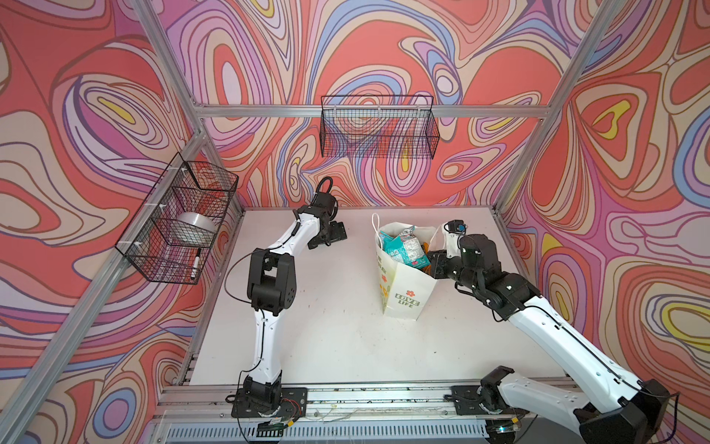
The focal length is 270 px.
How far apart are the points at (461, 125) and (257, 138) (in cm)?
76.1
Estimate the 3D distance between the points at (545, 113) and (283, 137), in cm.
93.2
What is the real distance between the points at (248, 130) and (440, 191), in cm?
82.8
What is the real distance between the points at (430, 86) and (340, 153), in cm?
39.6
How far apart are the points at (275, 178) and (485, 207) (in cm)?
96.4
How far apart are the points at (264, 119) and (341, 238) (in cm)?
50.5
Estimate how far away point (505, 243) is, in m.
1.12
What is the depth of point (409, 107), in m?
0.93
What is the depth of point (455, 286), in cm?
65.6
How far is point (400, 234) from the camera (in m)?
0.80
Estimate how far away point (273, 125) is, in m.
0.98
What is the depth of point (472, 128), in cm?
101.4
